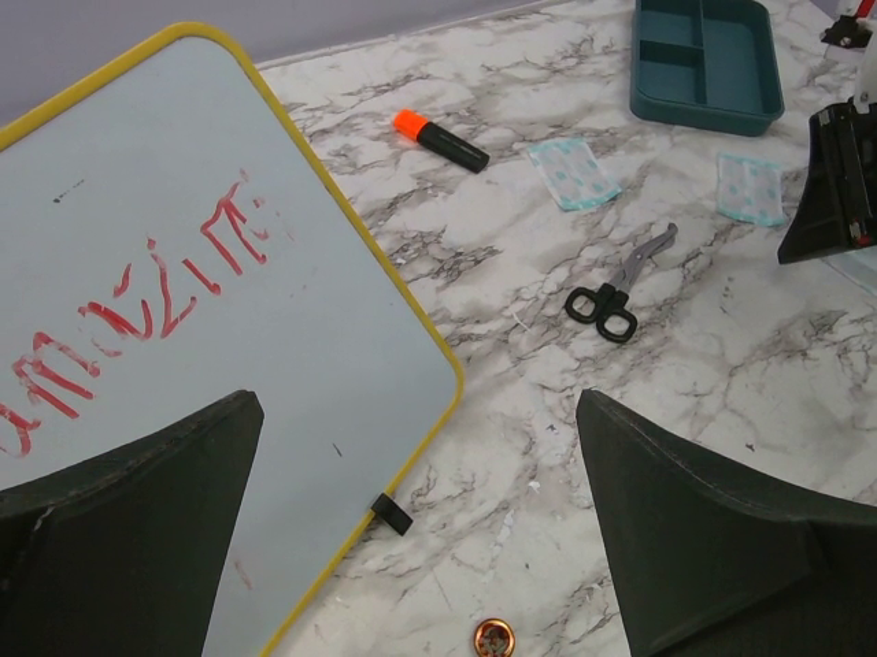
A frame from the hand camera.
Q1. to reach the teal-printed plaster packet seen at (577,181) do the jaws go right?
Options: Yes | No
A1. Yes

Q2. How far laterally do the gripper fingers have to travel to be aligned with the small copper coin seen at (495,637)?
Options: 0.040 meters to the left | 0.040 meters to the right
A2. 0.040 meters to the right

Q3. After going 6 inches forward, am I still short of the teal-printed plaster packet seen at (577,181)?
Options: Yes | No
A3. Yes

